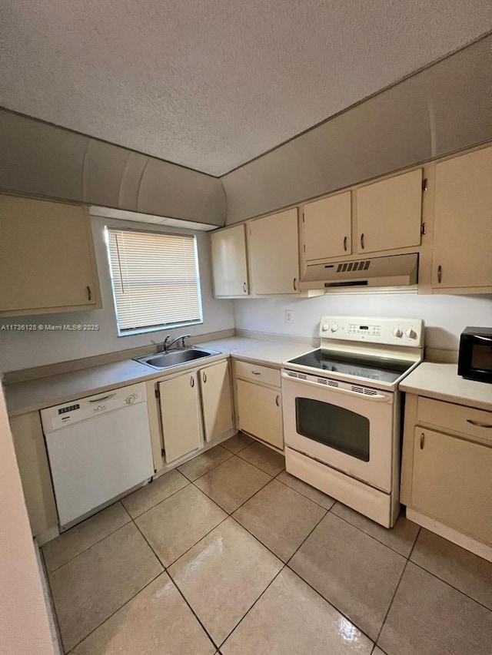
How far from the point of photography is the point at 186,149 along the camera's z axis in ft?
6.35

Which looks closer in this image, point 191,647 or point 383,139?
point 191,647

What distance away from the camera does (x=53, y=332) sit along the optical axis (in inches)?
80.9

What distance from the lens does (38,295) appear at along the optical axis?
174cm

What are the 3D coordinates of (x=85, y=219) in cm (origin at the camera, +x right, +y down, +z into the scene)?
(-115, -77, 190)

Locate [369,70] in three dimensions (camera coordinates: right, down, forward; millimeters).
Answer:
(600, -1253, 1294)

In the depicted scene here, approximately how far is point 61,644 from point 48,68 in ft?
8.38

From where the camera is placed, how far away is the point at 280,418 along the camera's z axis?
2213 mm

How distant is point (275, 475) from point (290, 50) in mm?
2608

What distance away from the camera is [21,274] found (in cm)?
168

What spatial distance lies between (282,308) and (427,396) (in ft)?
5.15

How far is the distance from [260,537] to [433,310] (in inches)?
74.1

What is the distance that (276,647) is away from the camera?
113cm

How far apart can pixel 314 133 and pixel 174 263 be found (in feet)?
5.53

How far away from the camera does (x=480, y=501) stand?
4.46 feet

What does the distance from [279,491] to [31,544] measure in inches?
63.2

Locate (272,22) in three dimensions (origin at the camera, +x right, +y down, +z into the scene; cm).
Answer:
(10, -120, 105)

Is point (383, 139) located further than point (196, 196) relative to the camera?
No

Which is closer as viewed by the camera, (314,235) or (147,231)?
(314,235)

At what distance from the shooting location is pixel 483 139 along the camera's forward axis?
136 cm

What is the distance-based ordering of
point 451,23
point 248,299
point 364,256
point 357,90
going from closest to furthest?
point 451,23 < point 357,90 < point 364,256 < point 248,299

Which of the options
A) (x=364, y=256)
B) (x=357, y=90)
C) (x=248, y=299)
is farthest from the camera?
(x=248, y=299)

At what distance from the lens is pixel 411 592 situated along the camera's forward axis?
130 cm
